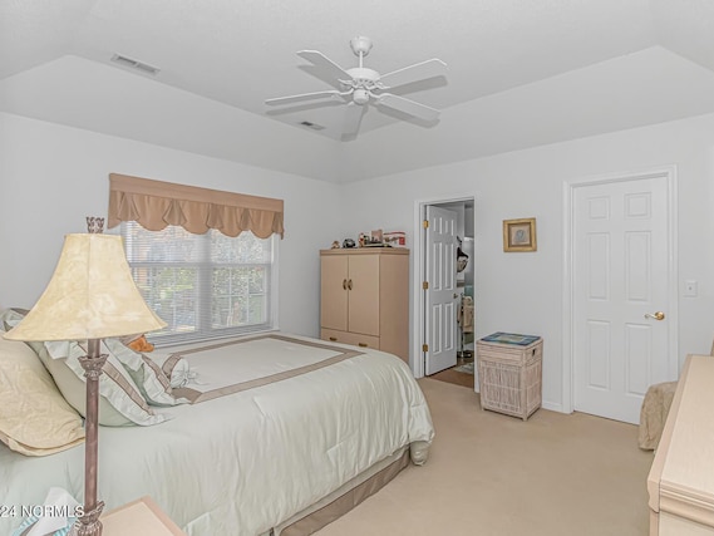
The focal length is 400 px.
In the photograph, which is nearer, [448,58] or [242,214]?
[448,58]

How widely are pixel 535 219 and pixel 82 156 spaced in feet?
12.7

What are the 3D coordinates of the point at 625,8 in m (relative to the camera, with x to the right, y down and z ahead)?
(1.43, -1.38, 2.08)

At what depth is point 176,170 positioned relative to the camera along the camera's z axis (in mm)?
3777

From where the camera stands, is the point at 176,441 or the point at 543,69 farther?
the point at 543,69

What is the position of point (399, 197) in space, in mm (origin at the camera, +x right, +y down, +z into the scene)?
(510, -830, 4726)

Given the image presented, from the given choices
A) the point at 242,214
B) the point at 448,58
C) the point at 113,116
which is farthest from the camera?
the point at 242,214

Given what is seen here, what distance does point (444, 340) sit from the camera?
4943 mm

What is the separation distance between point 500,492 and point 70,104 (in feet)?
12.8

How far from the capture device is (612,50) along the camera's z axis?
2.52 metres

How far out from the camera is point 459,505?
221cm

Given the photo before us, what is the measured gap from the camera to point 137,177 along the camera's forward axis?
352 centimetres

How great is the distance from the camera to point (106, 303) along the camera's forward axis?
962mm

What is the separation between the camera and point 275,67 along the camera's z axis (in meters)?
2.77

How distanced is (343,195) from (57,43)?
3.33 meters

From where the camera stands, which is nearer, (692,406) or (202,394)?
(692,406)

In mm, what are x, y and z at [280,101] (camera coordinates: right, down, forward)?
(-445, -978, 2372)

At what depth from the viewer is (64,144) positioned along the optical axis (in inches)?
125

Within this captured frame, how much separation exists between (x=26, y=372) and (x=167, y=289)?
2477 mm

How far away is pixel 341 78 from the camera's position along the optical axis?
6.75 feet

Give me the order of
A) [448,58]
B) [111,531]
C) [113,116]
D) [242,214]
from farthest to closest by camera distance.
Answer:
[242,214], [113,116], [448,58], [111,531]

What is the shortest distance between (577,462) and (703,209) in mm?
2037

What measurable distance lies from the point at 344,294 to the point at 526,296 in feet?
6.30
